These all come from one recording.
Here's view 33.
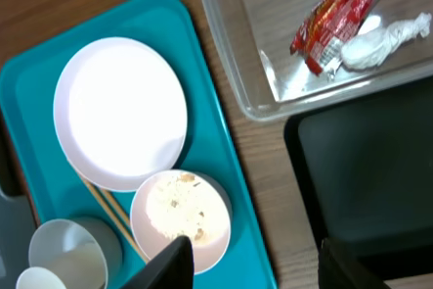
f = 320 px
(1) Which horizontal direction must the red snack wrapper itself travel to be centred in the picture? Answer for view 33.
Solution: left
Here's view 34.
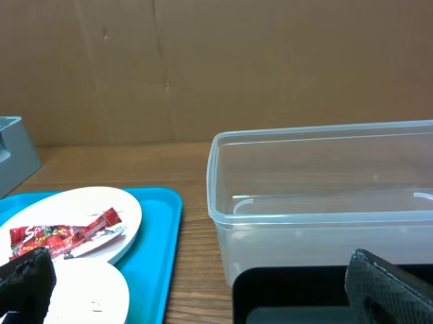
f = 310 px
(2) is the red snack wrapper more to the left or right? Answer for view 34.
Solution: left
